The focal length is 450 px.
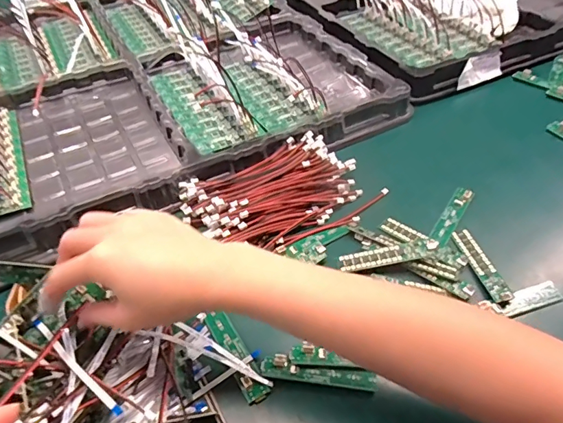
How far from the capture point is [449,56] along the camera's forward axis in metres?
0.61

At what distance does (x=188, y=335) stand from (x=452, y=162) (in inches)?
13.23

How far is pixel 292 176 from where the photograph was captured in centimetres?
45.2

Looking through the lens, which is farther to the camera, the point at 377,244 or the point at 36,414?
the point at 377,244

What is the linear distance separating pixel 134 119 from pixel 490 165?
1.375 feet

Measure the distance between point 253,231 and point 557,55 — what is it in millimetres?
505

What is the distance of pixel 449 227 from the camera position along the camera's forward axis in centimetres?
42.4

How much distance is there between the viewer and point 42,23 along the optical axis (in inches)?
28.79

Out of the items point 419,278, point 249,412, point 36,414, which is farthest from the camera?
point 419,278

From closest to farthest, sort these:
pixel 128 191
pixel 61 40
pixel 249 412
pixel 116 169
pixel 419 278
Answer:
1. pixel 249 412
2. pixel 419 278
3. pixel 128 191
4. pixel 116 169
5. pixel 61 40

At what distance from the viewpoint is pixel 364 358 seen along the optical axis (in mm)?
262

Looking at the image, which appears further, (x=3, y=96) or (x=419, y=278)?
(x=3, y=96)

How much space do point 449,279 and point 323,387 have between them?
141 mm

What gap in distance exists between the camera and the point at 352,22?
0.69 m

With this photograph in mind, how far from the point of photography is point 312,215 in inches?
17.13

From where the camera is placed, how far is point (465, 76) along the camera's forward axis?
57.0 centimetres

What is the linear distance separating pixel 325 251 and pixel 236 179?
115 millimetres

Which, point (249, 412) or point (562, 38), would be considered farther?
point (562, 38)

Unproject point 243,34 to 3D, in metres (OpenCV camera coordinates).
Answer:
(-0.052, -0.243, 0.618)

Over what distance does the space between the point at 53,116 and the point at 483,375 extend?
55.6 cm

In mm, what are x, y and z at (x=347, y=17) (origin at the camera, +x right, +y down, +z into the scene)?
(102, -303, 702)

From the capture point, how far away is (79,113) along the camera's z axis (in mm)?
575

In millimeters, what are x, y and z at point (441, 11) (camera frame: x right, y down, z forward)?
(248, -311, 697)
